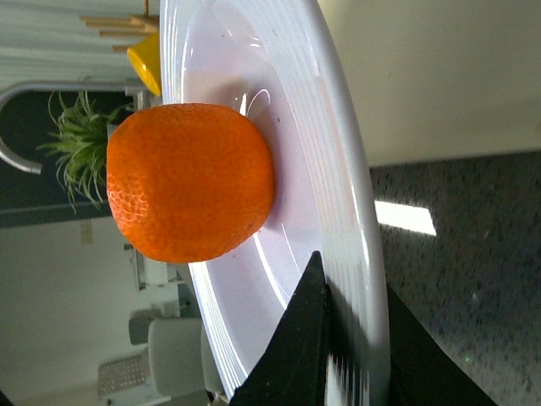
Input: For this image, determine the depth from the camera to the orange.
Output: About 14.1 cm from the camera.
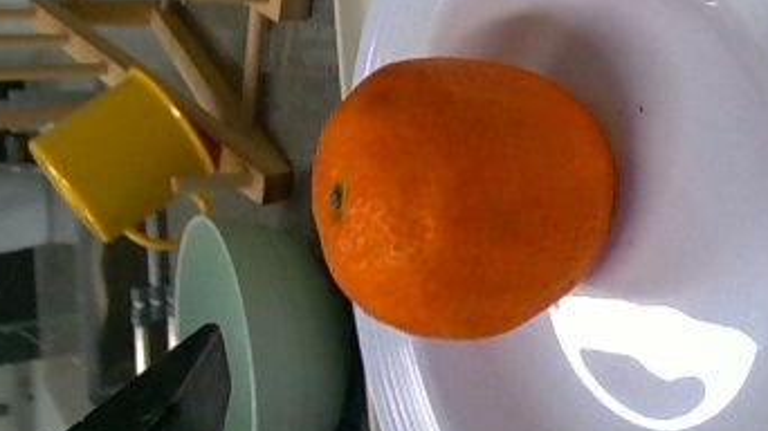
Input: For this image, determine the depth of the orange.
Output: About 20.0 cm from the camera.
